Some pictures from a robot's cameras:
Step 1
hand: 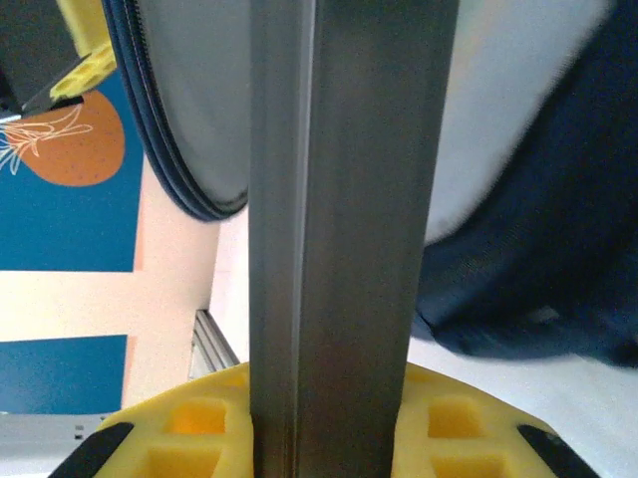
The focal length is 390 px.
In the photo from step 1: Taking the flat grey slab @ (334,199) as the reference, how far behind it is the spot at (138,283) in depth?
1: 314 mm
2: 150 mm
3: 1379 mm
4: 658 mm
4
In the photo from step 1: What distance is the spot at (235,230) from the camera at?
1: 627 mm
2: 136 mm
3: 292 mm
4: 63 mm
1
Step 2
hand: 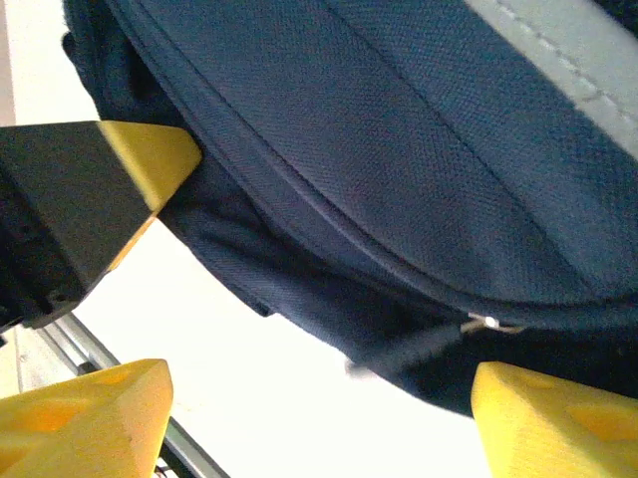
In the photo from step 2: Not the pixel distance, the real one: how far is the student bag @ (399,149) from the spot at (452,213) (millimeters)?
18 mm
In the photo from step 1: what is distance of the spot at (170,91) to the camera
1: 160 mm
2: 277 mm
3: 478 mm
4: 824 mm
1
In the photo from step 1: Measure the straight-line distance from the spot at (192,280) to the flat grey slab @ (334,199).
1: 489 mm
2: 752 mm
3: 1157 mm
2
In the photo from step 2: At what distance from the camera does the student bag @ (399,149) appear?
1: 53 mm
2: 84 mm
2
